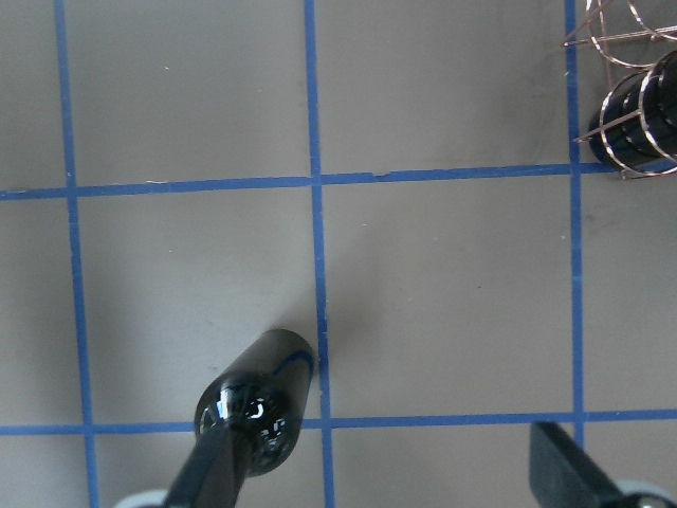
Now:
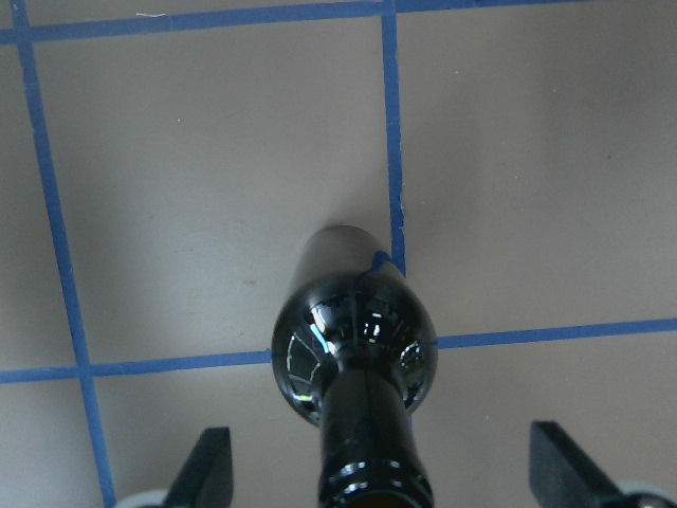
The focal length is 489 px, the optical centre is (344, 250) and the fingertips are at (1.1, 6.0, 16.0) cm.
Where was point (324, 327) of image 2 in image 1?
[225, 403]
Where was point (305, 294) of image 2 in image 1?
[220, 381]
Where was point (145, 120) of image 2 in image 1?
[148, 249]
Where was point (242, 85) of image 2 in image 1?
[215, 228]
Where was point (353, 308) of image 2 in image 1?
[246, 394]
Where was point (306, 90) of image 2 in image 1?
[258, 233]
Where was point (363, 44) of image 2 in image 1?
[298, 204]
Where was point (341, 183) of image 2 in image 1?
[281, 299]
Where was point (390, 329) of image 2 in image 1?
[267, 409]
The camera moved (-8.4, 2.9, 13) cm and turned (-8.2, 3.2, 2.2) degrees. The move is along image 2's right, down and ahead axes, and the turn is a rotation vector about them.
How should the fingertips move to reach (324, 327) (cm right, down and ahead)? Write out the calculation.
In image 1: (225, 403)
Lens distortion: small
With the camera's turn undone = (225, 403) rotated by (8.2, -3.2, -2.2) degrees = (205, 335)
Parallax in x = 205 − 324 = -119 px
Pixels from centre = 205 − 344 = -139 px
Depth = (focal length × move right − pixels from centre × move ahead) ÷ parallax = (489 × (-8.4) − (-139) × 13) ÷ (-119) = (-4107.6 − (-1807)) ÷ (-119) = -2300.6 ÷ (-119) = 19.3 cm
Right of the camera = (x − centre x) × depth ÷ focal length = (324 − 344) × 19.3 ÷ 489 = -0.8 cm
Down from the camera = (y − centre y) × depth ÷ focal length = (327 − 250) × 19.3 ÷ 489 = 3.0 cm
From the fingertips = (right, down, depth) − fingertips = (-0.8, 3.0, 19.3) − (1.1, 6.0, 16.0) = (-1.9, -3.0, 3.3) cm
Between the fingers? no
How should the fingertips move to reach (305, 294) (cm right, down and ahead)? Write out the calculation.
In image 1: (220, 381)
Lens distortion: small
With the camera's turn undone = (220, 381) rotated by (8.2, -3.2, -2.2) degrees = (198, 315)
Parallax in x = 198 − 305 = -107 px
Pixels from centre = 198 − 344 = -146 px
Depth = (focal length × move right − pixels from centre × move ahead) ÷ parallax = (489 × (-8.4) − (-146) × 13) ÷ (-107) = (-4107.6 − (-1898)) ÷ (-107) = -2209.6 ÷ (-107) = 20.7 cm
Right of the camera = (x − centre x) × depth ÷ focal length = (305 − 344) × 20.7 ÷ 489 = -1.7 cm
Down from the camera = (y − centre y) × depth ÷ focal length = (294 − 250) × 20.7 ÷ 489 = 1.9 cm
From the fingertips = (right, down, depth) − fingertips = (-1.7, 1.9, 20.7) − (1.1, 6.0, 16.0) = (-2.8, -4.1, 4.7) cm
Between the fingers? no
